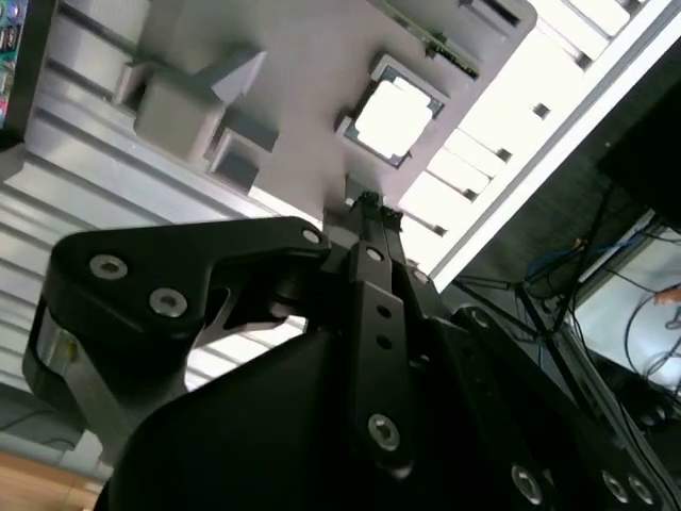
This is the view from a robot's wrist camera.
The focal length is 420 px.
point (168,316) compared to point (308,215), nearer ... Point (168,316)
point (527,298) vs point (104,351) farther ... Point (527,298)
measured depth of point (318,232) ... 118 millimetres
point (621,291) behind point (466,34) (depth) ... 981 millimetres
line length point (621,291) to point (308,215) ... 1265 millimetres
